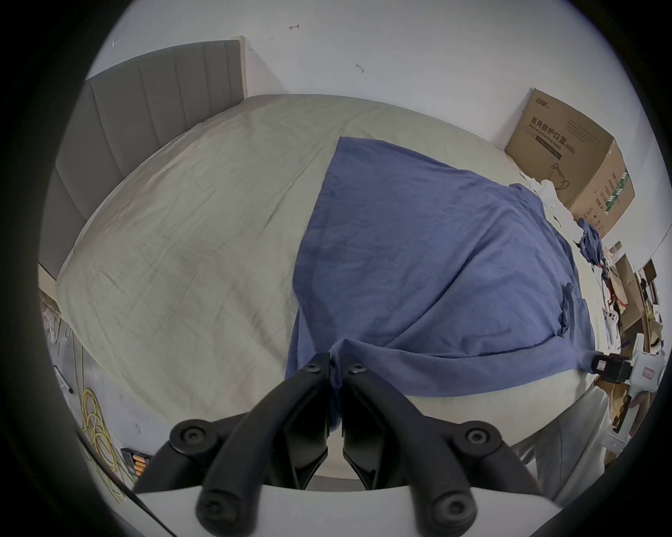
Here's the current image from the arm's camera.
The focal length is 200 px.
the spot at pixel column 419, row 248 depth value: 9 inches
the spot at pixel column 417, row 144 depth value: 16 inches
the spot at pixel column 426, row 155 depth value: 15 inches
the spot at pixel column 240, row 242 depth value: 8 inches
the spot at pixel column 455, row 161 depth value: 16 inches
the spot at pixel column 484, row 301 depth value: 7 inches
